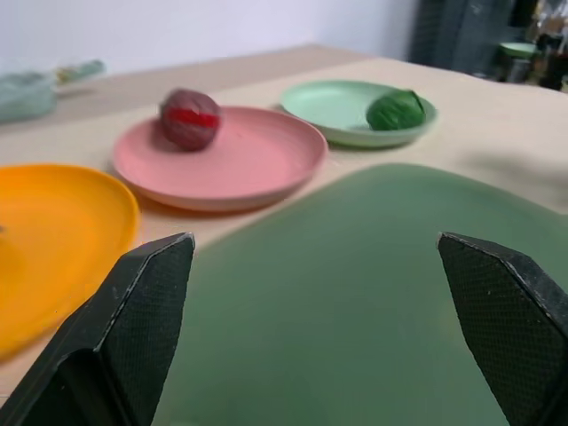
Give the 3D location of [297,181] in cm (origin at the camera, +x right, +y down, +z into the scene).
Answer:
(1.1, -2.6, 28.0)

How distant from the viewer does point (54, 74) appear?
18.22 inches

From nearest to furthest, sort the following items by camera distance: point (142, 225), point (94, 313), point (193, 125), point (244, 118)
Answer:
1. point (94, 313)
2. point (142, 225)
3. point (193, 125)
4. point (244, 118)

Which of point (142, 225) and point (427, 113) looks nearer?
point (142, 225)

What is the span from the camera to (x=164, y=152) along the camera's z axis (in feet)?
1.13

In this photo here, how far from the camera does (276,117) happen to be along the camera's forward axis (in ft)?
1.27

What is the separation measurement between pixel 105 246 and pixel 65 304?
5.0cm

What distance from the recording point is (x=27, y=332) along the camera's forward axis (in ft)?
0.57

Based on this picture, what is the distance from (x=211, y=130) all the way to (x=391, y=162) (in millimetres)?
183

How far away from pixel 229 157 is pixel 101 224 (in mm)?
139

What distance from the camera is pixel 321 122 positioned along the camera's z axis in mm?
424

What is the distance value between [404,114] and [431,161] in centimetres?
5.7

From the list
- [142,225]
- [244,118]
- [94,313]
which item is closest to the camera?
[94,313]

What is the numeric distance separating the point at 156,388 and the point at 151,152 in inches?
11.88

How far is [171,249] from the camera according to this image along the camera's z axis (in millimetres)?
85

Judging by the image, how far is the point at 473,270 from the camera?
84 millimetres

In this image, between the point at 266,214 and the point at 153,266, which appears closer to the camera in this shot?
the point at 153,266

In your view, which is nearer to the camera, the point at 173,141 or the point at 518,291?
the point at 518,291

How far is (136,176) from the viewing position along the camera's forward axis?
0.971ft

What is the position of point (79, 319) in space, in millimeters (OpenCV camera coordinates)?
(-36, 19, 61)

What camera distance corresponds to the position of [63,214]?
258mm

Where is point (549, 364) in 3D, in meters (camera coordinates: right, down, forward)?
(0.047, 0.026, 0.061)

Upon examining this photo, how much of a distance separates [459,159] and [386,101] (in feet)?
0.32
